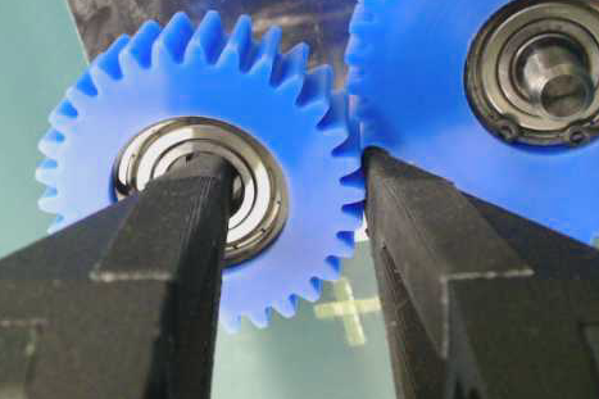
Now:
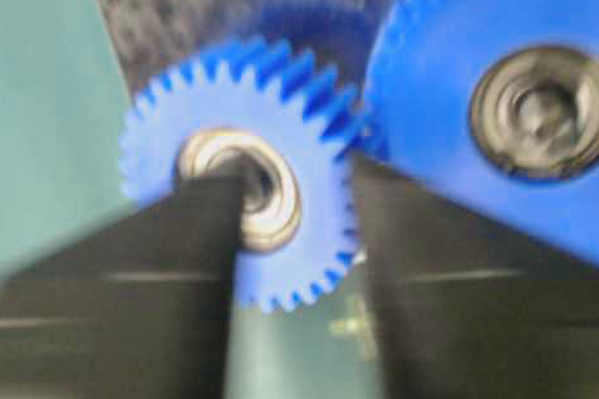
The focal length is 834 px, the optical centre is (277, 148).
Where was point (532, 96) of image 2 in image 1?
[538, 51]
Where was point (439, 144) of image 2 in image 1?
[433, 108]
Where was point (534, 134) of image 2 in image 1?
[540, 93]
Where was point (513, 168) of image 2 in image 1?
[518, 133]
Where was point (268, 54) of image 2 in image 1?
moved
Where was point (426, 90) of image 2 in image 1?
[418, 47]
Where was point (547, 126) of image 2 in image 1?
[555, 84]
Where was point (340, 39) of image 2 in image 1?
out of view
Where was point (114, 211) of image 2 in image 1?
hidden
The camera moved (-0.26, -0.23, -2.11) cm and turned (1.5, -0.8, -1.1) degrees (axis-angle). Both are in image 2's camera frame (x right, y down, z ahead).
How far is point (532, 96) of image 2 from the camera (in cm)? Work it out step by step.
Match in image 1: (538, 51)
Lens distortion: small
With the camera's turn undone = (538, 51) rotated by (-1.5, 0.8, 1.1) degrees = (552, 78)
Parallax in x = 552 - 532 = 20 px
Pixels from centre = 552 - 277 = 275 px
Depth = (focal length * move right - pixels from centre * move ahead) / parallax = (834 * (-0.26) - 275 * (-2.11)) / 20 = (-216.84 - (-580.25)) / 20 = 363.41 / 20 = 18.2 cm
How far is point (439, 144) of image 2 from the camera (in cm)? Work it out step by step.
Match in image 1: (433, 108)
Lens distortion: small
With the camera's turn undone = (433, 108) rotated by (-1.5, 0.8, 1.1) degrees = (445, 133)
Parallax in y = 133 - 144 = -11 px
Pixels from centre = 133 - 148 = -15 px
Depth = (focal length * move down - pixels from centre * move ahead) / parallax = (834 * (-0.23) - (-15) * (-2.11)) / (-11) = (-191.82 - 31.65) / (-11) = -223.47 / (-11) = 20.3 cm
